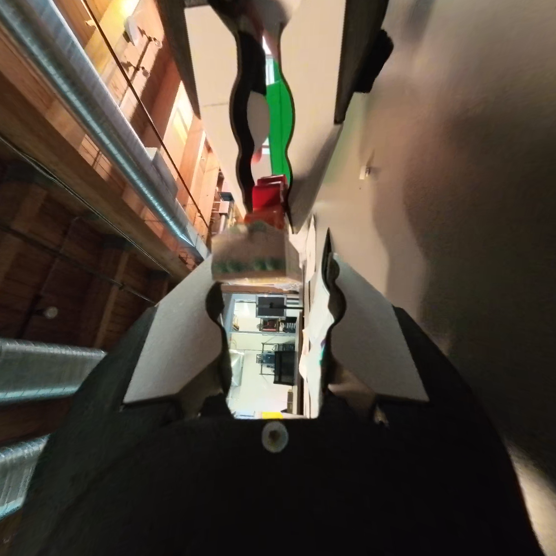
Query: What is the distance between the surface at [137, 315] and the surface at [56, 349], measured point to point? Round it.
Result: Just about 7ft.
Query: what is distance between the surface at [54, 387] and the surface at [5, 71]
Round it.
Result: My estimate is 9ft.
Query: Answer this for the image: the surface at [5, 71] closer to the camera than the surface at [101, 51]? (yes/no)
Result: yes
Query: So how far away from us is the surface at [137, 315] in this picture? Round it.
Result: The surface at [137, 315] sits about 13ft away.
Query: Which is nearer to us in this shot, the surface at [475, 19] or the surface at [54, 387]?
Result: The surface at [475, 19] is closest.
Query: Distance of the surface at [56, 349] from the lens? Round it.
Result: 7ft from the camera.
